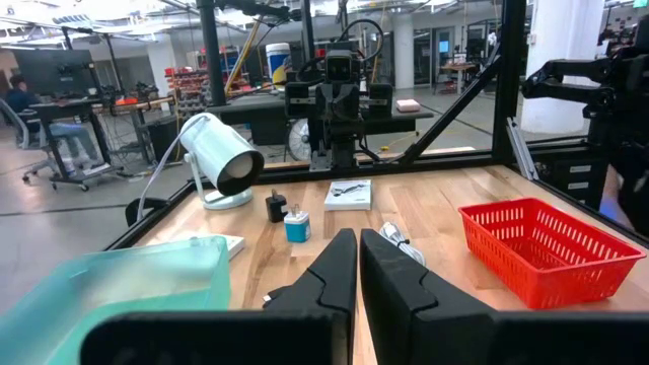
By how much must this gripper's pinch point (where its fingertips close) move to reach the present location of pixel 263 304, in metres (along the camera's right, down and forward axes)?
(-0.074, 0.100, 0.218)

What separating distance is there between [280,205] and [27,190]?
3831 mm

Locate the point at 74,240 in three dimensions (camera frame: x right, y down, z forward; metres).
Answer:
(-1.713, 0.372, 2.202)

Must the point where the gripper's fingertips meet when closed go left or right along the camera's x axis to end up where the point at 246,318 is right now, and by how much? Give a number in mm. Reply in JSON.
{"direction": "left", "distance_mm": 19}

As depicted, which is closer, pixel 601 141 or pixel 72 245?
pixel 601 141

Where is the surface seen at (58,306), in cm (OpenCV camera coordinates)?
(-27.8, 12.5, 33.5)

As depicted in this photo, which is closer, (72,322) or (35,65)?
(72,322)

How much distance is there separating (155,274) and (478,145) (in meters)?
0.662

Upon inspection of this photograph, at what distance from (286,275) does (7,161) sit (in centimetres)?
476.5

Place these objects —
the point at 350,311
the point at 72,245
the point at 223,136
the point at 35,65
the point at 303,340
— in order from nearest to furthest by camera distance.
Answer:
the point at 303,340 < the point at 350,311 < the point at 223,136 < the point at 72,245 < the point at 35,65

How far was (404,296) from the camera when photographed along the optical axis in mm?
63

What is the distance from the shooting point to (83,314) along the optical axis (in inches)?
13.83

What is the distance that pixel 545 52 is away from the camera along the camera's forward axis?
333.7 centimetres

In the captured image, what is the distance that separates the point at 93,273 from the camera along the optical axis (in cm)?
36.2

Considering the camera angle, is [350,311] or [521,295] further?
[521,295]

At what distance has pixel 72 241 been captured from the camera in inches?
86.70

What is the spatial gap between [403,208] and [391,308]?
0.446 metres

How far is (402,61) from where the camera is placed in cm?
349.0

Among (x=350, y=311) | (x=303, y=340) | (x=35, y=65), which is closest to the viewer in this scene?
(x=303, y=340)

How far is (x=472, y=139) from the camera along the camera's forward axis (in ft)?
2.482

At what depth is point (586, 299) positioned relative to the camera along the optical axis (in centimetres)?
30.7

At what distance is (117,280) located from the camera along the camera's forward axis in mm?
367

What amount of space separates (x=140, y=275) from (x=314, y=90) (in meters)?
0.366

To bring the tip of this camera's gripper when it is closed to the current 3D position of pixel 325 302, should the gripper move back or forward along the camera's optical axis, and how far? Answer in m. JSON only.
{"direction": "back", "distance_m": 0.050}

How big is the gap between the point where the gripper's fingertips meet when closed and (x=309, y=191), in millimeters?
494

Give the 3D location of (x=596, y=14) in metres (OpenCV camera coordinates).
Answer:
(2.623, -1.667, 3.166)

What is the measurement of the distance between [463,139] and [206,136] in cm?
56.6
